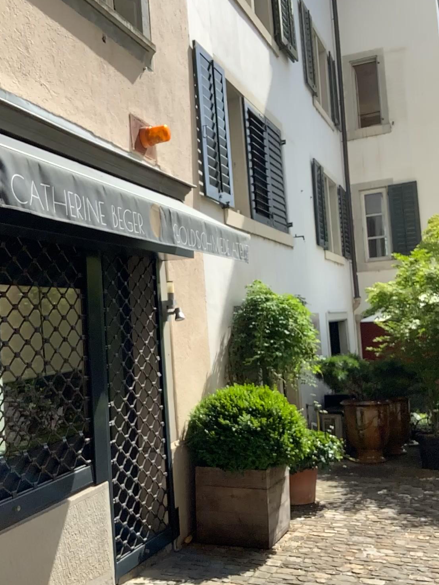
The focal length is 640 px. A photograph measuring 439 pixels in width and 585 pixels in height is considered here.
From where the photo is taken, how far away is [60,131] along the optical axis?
10.8 ft

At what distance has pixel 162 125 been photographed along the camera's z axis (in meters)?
4.70

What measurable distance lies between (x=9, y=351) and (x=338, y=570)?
97.6 inches

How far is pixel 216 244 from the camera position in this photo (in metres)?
3.87

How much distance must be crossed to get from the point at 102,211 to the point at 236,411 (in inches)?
100.0

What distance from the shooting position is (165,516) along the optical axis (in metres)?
4.65

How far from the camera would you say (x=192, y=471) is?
4.72 m

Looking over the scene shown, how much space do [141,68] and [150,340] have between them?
77.1 inches

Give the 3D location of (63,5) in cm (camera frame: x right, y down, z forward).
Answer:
(-90, -165, 370)

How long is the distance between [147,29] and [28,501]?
3.42 metres

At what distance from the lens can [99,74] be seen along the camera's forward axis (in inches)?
160

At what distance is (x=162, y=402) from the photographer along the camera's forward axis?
4706mm

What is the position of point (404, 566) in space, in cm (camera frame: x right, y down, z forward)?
(117, 174, 401)

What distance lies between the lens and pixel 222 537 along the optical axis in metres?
4.70

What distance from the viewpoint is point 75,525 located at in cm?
348

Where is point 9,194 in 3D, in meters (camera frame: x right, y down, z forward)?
(-0.68, -0.32, 2.08)

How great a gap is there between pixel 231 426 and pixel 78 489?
136 centimetres
